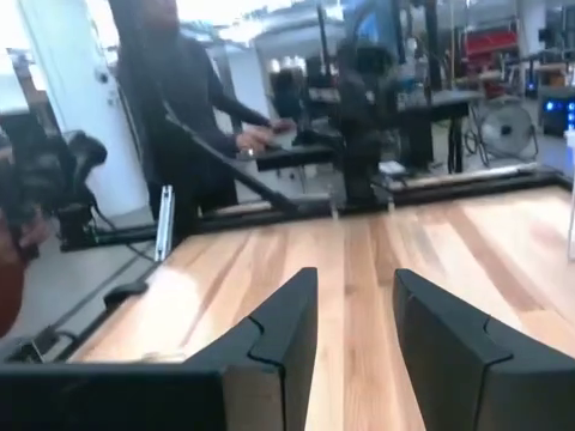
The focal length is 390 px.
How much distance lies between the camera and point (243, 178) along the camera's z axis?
77.2 cm

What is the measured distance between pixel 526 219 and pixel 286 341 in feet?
1.852

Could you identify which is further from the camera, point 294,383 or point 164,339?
point 164,339

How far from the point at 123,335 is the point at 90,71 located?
246.0 centimetres

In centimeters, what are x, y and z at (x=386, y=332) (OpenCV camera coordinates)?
(9.6, 11.2, 36.5)

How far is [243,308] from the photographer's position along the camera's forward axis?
18.01 inches

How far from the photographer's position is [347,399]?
302 mm

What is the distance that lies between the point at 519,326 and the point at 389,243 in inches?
8.72

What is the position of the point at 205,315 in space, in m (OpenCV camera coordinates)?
(-0.095, 0.117, 0.461)

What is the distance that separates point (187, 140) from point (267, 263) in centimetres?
35.8

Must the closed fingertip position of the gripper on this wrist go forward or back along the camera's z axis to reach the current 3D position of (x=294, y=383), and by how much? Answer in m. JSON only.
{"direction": "back", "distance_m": 0.040}

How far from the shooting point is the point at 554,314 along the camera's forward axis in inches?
13.29

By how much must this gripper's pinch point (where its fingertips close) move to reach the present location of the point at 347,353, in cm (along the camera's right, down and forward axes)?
(3.7, 10.8, 24.2)

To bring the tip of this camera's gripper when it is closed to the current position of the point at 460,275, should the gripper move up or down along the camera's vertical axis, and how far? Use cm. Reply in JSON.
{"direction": "down", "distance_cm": 5.0}

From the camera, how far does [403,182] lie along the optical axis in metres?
0.694

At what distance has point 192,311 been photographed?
47.3 centimetres

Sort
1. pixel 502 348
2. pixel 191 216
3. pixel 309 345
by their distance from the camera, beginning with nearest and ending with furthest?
1. pixel 502 348
2. pixel 309 345
3. pixel 191 216

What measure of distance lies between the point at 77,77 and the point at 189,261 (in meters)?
2.305

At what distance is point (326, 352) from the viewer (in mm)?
358

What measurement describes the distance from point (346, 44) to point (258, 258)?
33.6cm

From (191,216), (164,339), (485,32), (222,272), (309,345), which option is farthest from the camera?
(485,32)

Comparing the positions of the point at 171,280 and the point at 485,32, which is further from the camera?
the point at 485,32

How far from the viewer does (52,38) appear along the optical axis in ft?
7.690

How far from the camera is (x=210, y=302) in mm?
485

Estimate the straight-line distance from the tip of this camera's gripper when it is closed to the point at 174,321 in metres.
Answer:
0.397

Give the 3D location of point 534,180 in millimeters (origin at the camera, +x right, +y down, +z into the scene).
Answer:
(420, -60, 622)

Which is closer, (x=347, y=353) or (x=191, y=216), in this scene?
(x=347, y=353)
